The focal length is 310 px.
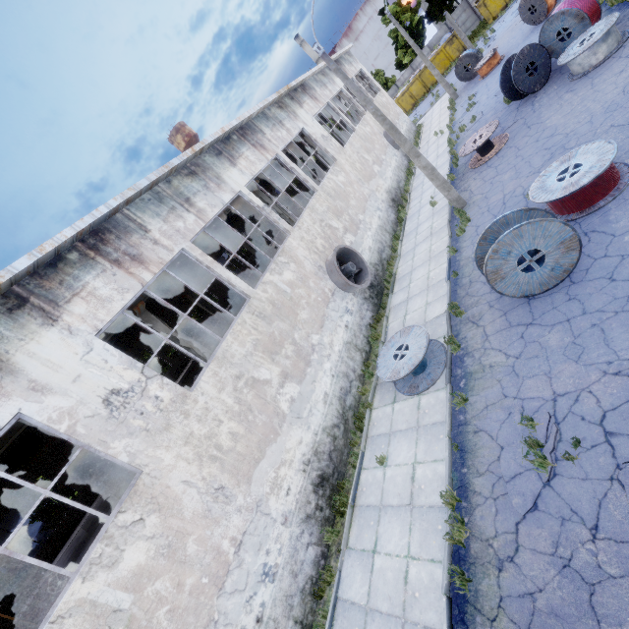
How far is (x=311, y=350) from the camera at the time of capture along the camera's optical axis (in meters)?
11.2

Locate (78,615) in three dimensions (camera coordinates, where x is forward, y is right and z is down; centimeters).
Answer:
(548, -412, 525)

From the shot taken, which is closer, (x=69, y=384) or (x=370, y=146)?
(x=69, y=384)

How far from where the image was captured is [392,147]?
2545 cm

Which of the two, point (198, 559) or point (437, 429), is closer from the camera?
point (198, 559)

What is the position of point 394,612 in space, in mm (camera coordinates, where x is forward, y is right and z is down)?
(6305, 1606, 5980)

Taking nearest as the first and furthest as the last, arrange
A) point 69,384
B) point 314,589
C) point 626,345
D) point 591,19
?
point 626,345, point 69,384, point 314,589, point 591,19

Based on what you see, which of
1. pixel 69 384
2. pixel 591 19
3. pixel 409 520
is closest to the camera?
pixel 69 384

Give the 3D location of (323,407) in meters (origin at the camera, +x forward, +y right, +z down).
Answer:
(10.48, 0.31, 3.10)

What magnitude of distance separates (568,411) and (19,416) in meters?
10.7

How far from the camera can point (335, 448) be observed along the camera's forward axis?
33.0 feet

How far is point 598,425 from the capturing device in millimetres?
5531

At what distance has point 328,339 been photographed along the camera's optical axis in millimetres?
11961

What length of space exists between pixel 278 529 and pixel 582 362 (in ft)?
26.1

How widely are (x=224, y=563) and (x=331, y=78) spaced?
29.2 m

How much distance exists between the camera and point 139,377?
7.60 metres

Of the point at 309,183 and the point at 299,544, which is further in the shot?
the point at 309,183

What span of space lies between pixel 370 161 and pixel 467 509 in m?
20.9

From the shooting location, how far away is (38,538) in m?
58.2

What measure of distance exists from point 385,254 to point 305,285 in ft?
22.6

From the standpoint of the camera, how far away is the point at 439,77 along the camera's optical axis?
2681 cm

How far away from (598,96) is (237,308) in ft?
93.5

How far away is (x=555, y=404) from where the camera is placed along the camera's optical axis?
6277 mm
